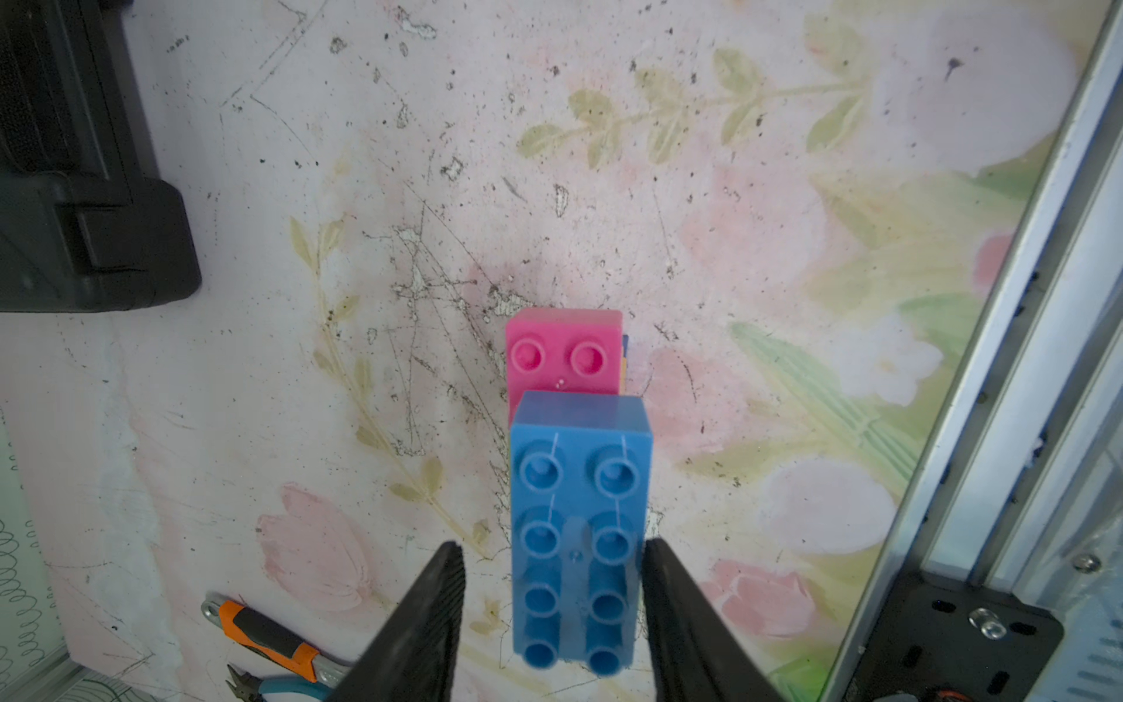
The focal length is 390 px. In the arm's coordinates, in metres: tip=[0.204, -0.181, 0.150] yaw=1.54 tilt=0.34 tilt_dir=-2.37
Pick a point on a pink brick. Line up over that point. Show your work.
Pink brick: at (565, 355)
Going straight down, the gripper lands at: (553, 564)
Error right in the image ≈ -0.002 m
Error up in the image ≈ 0.044 m
Image right, in the arm's axes = (cos(yaw), sin(yaw)) = (cos(1.54), sin(1.54)) = (0.031, 1.000)
Image up, in the arm's axes = (-sin(yaw), cos(yaw)) = (-1.000, 0.031)
Move = error right · image right + error up · image up = -0.002 · (0.031, 1.000) + 0.044 · (-1.000, 0.031) = (-0.044, -0.001) m
Goal = tip + move = (0.204, -0.181) + (-0.044, -0.001) = (0.160, -0.182) m
Length of the move = √((-0.044)² + (-0.001)²) = 0.044 m
Lined up before the move (within 0.02 m)? 0.044 ≥ 0.02, so no
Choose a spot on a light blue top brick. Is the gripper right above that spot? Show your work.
Light blue top brick: at (581, 535)
Going straight down, the gripper lands at: (553, 564)
Error right in the image ≈ 0.007 m
Error up in the image ≈ 0.009 m
Image right, in the arm's axes = (cos(yaw), sin(yaw)) = (cos(1.54), sin(1.54)) = (0.031, 1.000)
Image up, in the arm's axes = (-sin(yaw), cos(yaw)) = (-1.000, 0.031)
Move = error right · image right + error up · image up = 0.007 · (0.031, 1.000) + 0.009 · (-1.000, 0.031) = (-0.009, 0.007) m
Goal = tip + move = (0.204, -0.181) + (-0.009, 0.007) = (0.195, -0.174) m
Length of the move = √((-0.009)² + 0.007²) = 0.011 m
Lined up (within 0.02 m)? 0.011 < 0.02, so yes
